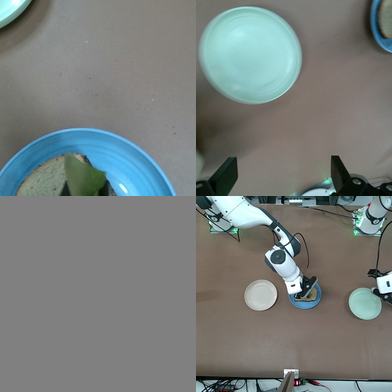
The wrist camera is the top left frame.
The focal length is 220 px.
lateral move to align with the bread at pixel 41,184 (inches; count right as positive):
-2.0
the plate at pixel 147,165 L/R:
right
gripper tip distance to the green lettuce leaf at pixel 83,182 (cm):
3.4
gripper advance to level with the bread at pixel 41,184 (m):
0.060
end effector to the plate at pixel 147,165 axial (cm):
5.6
